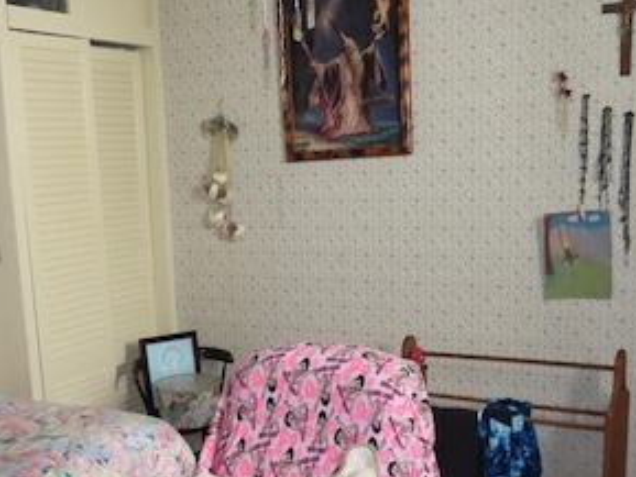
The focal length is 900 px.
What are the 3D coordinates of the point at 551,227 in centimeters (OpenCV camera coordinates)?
(80, -3, 318)

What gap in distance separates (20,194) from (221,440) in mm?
1221

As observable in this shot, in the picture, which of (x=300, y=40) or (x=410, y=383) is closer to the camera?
(x=410, y=383)

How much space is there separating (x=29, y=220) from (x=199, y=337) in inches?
39.3

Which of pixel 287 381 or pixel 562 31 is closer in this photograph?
pixel 287 381

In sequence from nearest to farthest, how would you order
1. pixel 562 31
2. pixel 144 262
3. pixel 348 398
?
pixel 348 398
pixel 562 31
pixel 144 262

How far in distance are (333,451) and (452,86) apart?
58.3 inches

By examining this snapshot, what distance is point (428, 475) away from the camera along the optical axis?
8.06 ft

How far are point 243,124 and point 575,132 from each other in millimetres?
1319

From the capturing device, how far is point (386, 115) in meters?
3.44

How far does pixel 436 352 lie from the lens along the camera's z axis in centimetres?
340

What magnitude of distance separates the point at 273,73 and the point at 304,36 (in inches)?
7.5

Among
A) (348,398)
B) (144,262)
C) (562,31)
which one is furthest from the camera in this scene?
(144,262)

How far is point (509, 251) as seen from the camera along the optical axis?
10.7 feet

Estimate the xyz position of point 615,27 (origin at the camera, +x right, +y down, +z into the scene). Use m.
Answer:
(0.96, -0.67, 3.08)

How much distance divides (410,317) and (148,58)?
155cm

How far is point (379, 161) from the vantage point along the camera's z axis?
11.4 feet

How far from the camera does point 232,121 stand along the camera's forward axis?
3764mm

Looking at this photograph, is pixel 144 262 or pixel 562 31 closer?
pixel 562 31

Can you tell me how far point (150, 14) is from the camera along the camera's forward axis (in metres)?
3.84

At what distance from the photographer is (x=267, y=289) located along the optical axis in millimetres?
3765

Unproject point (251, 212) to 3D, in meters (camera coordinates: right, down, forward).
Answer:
(-0.27, -0.10, 3.76)

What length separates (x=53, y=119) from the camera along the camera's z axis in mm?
3378
